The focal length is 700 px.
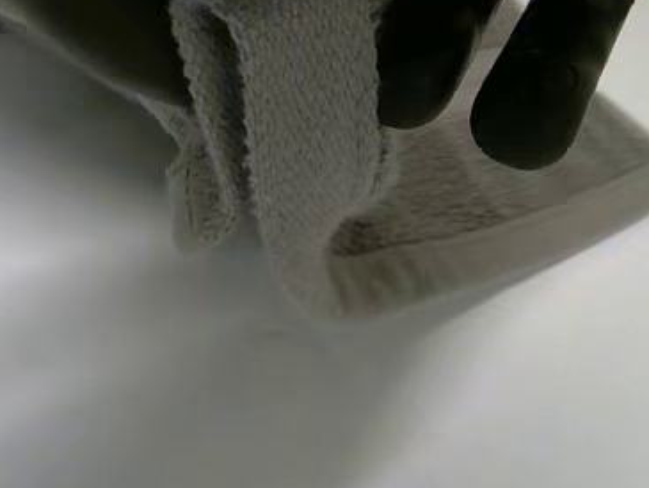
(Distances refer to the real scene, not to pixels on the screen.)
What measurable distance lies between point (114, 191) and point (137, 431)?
0.067 metres

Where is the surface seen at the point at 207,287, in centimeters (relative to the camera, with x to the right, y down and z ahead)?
(-3.2, 1.2, 19.3)

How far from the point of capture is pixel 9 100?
197mm

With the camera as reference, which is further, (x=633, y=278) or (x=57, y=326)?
(x=633, y=278)

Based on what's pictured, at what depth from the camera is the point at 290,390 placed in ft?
0.622

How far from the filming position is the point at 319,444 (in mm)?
186

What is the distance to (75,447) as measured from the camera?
15.9 cm

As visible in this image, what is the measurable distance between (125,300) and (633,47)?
35.9 centimetres

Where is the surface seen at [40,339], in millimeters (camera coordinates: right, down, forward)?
(-68, 23, 168)

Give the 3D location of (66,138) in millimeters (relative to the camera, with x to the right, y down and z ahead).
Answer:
(-74, -30, 198)

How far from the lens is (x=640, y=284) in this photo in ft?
0.914

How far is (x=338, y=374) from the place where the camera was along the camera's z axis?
0.651 ft

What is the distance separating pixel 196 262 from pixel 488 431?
0.320 ft

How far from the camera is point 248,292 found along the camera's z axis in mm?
198

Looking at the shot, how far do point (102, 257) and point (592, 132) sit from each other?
0.231 m

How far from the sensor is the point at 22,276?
0.173m

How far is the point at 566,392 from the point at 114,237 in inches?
5.87

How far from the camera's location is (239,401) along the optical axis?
0.182 meters

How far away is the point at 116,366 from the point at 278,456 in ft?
0.150

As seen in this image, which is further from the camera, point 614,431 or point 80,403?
point 614,431
